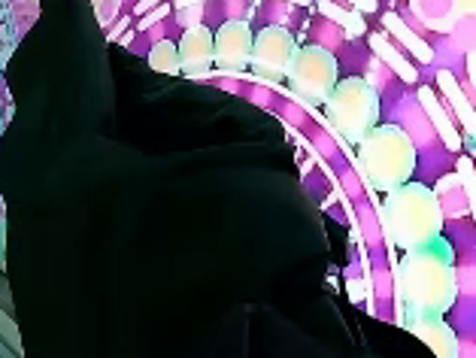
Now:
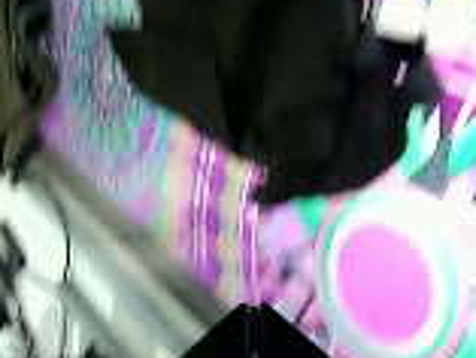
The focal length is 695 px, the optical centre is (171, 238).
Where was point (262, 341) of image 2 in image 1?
on the gripper
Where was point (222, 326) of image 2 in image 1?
on the gripper
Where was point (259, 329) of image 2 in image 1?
on the gripper
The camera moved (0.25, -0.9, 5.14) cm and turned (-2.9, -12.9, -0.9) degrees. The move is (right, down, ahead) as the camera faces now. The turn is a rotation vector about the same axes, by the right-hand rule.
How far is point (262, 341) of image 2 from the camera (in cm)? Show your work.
Same point in image 1: it moves with the camera, so can't triangulate
Depth by eye ≈ 14.1 cm
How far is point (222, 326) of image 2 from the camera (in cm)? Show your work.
Same point in image 1: it moves with the camera, so can't triangulate
Depth by eye ≈ 14.8 cm
